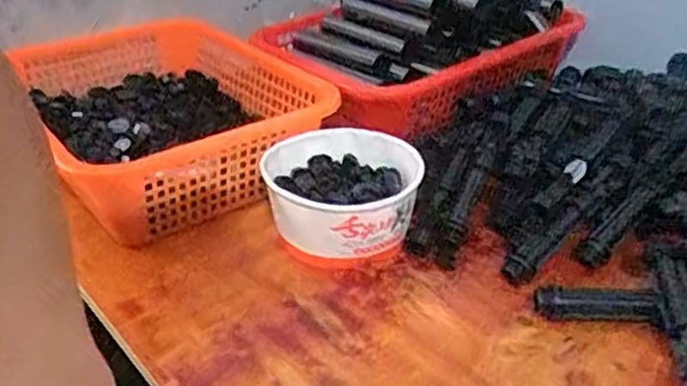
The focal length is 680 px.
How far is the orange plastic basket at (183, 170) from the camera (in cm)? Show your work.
Opposite edges: (65, 183), (330, 84)
True span: about 28.9 cm
Span in pixels = sqrt((330 - 65)^2 + (183 - 84)^2) = 283 px
Distance from the camera = focal length * true span / span in pixels = 680 * 28.9 / 283 = 69.4 cm
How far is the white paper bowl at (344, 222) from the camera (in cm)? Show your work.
Opposite edges: (258, 168), (425, 168)
True span: about 13.9 cm
Span in pixels = 425 - 258 = 167 px
Distance from the camera = focal length * true span / span in pixels = 680 * 13.9 / 167 = 56.6 cm
